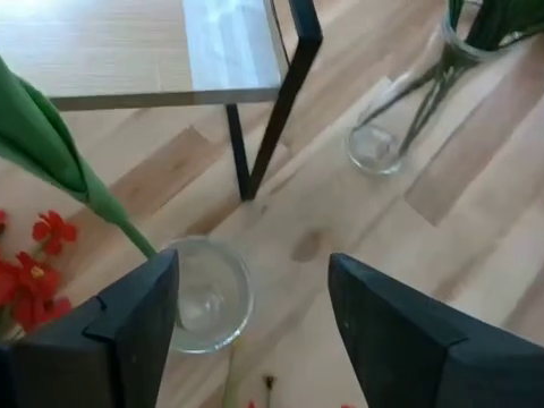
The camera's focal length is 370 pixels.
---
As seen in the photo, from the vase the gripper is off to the left.
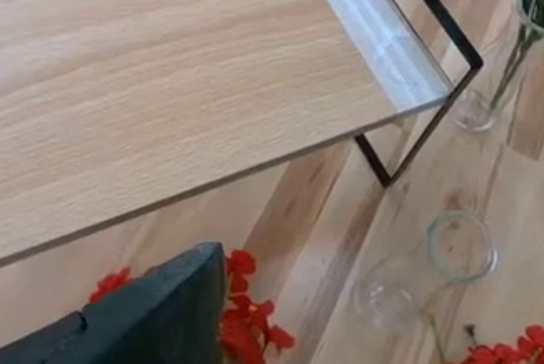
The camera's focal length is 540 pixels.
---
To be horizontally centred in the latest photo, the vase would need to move left.
